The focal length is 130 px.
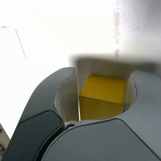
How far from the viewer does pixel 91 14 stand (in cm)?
11.8

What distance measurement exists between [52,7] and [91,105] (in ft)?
0.33

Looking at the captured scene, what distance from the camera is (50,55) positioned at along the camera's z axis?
0.16m

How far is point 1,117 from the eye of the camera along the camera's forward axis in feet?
1.04

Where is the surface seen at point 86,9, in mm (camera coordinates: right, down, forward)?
(6, -64, 117)

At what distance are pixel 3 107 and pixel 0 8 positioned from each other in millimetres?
215

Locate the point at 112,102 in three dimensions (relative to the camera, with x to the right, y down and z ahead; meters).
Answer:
(0.027, 0.019, 0.111)

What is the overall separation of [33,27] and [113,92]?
11.3cm

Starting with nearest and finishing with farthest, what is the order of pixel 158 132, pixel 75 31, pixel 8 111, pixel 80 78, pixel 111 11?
pixel 158 132 → pixel 111 11 → pixel 75 31 → pixel 80 78 → pixel 8 111

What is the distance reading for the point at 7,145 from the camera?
2796 millimetres

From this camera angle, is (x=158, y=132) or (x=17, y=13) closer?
(x=158, y=132)

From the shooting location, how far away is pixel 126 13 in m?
0.11

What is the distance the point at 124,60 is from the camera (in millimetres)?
131

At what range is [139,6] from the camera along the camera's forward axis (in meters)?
0.10

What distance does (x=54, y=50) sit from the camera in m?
0.15

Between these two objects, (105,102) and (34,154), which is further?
(105,102)

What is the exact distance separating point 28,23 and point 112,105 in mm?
125
